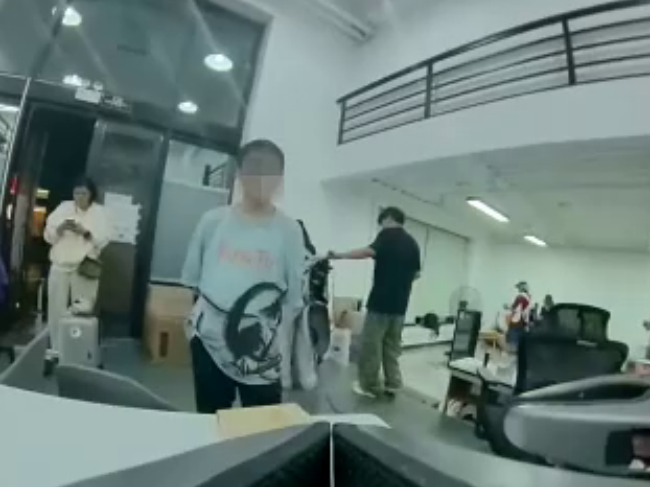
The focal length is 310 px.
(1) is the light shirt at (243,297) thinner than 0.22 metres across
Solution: No.
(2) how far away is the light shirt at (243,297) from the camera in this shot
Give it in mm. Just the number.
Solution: 1148
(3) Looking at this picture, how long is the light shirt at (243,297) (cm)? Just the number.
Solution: 62
